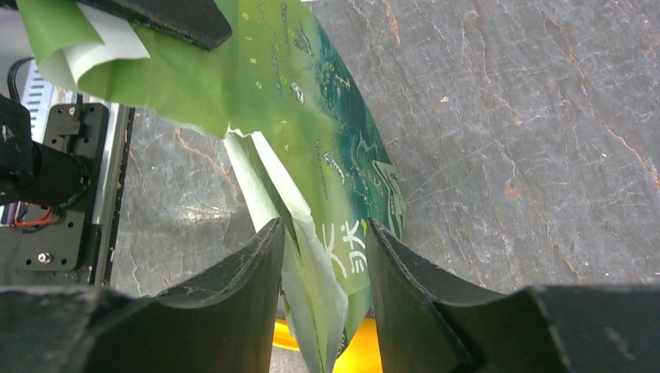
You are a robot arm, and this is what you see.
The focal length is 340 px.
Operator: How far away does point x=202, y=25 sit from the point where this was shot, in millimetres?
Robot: 113 mm
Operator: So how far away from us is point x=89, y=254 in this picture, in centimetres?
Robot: 36.9 cm
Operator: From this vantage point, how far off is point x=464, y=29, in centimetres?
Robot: 41.0 cm
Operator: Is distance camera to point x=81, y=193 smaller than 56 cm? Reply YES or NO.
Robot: YES
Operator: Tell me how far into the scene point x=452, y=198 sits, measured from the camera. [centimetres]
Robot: 36.0 cm
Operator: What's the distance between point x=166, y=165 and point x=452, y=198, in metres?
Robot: 0.328 m
